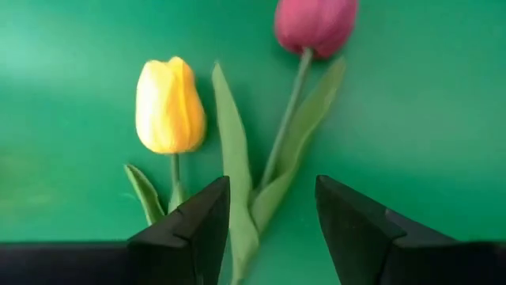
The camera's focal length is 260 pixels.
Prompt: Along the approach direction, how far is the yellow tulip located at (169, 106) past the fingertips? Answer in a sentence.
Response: That'd be 0.031 m.

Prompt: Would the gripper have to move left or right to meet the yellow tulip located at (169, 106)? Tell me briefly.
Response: Going by the photo, left.

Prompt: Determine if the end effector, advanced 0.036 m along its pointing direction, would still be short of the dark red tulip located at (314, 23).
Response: no

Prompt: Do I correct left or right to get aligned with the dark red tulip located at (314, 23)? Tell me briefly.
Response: Going by the photo, right.

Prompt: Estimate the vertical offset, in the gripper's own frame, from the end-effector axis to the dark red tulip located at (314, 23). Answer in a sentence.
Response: Go 0.064 m up.

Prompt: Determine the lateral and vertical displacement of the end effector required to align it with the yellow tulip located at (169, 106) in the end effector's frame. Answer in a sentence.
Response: Move the gripper 0.053 m left and 0.026 m up.

